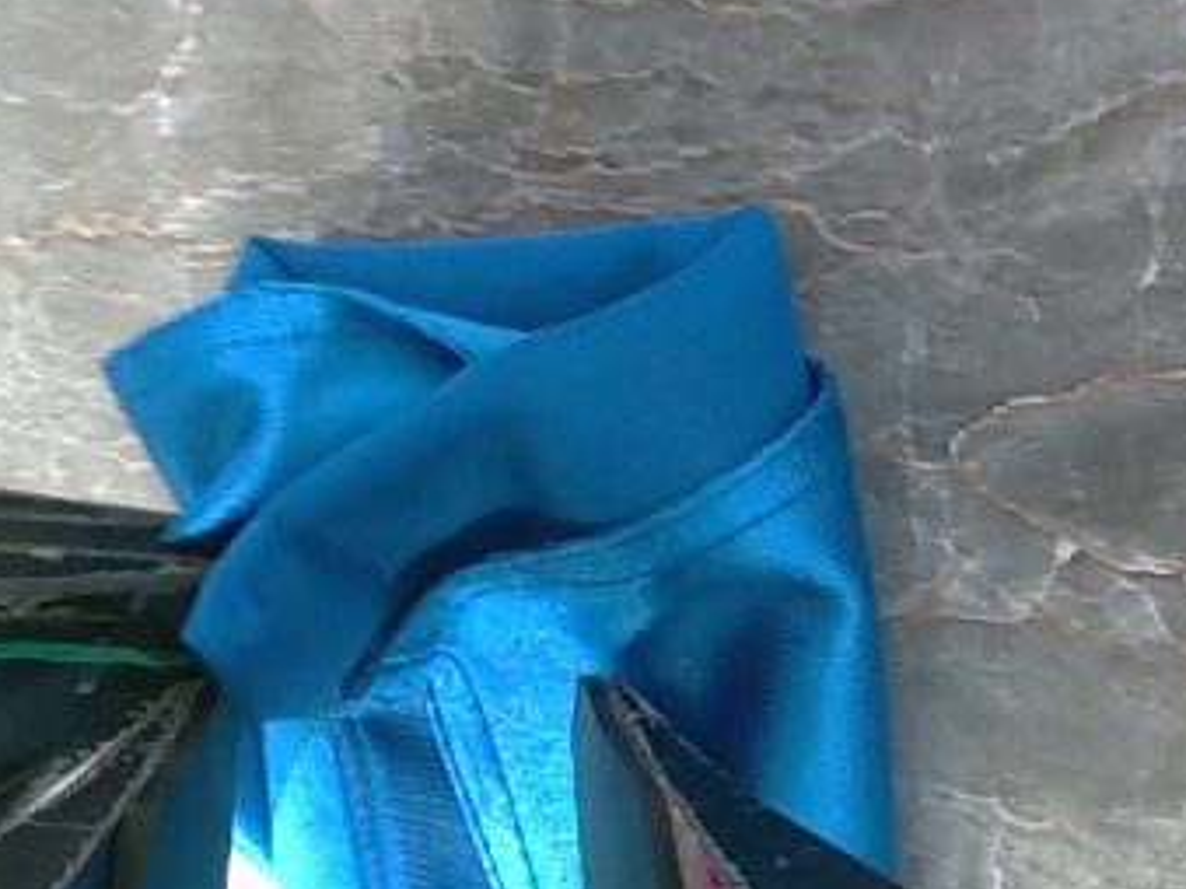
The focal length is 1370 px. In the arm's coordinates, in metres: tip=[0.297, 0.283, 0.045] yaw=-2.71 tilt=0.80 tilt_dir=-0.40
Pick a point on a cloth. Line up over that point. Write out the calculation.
Cloth: at (491, 474)
Going straight down, the gripper lands at: (451, 681)
Offset right in the image ≈ 0.008 m
Offset up in the image ≈ 0.027 m
Image right, in the arm's axes = (cos(yaw), sin(yaw)) = (cos(-2.71), sin(-2.71)) = (-0.908, -0.418)
Image up, in the arm's axes = (-sin(yaw), cos(yaw)) = (0.418, -0.908)
Move = offset right * image right + offset up * image up = 0.008 * (-0.908, -0.418) + 0.027 * (0.418, -0.908) = (0.004, -0.028) m
Target = tip + move = (0.297, 0.283) + (0.004, -0.028) = (0.301, 0.255) m
Distance to move = sqrt(0.004^2 + (-0.028)^2) = 0.028 m
Lined up before the move (within 0.02 m)? 0.028 >= 0.02, so no
